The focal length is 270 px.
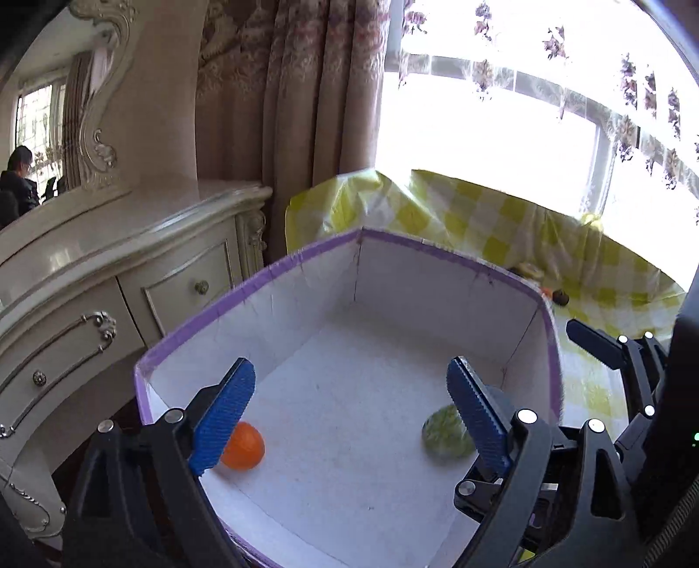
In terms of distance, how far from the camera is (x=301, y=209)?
0.341 metres

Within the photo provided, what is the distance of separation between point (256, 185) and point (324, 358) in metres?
0.408

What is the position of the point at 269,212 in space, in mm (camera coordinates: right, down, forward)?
(-190, -182, 589)

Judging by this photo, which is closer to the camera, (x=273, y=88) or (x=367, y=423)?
(x=367, y=423)

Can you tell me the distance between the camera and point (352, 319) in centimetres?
36.8

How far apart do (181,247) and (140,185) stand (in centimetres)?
46.1

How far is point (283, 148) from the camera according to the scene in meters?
0.504

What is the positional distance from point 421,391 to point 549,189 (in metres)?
0.588

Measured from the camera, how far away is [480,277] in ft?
0.971

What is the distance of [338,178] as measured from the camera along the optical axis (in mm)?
331

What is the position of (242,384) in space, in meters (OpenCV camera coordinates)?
(-0.044, 0.038, 0.097)

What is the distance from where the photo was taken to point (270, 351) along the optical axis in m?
0.276

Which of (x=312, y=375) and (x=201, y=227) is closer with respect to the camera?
(x=312, y=375)

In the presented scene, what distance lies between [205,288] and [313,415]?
1.165 feet

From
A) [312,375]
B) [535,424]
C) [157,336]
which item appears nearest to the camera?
[535,424]

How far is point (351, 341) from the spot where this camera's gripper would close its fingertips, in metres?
0.207

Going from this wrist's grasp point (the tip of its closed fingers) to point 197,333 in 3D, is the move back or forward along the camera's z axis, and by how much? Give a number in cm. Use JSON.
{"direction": "forward", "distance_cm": 5.3}

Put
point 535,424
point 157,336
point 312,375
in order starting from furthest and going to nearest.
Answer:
point 157,336 > point 312,375 > point 535,424

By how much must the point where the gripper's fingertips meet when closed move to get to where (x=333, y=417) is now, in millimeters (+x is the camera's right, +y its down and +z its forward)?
(-18, 93, 117)

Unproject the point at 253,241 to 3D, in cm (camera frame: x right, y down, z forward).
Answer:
(-22.4, -11.1, 58.2)

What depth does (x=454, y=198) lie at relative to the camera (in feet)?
1.819

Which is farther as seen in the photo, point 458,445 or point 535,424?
point 458,445

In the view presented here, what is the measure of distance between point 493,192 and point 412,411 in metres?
0.503

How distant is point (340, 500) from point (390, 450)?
69mm

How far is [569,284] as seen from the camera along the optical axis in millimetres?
498

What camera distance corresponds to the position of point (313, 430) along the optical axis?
0.233m

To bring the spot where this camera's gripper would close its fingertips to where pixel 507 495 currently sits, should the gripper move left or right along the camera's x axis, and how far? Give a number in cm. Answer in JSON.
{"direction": "right", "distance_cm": 3.6}
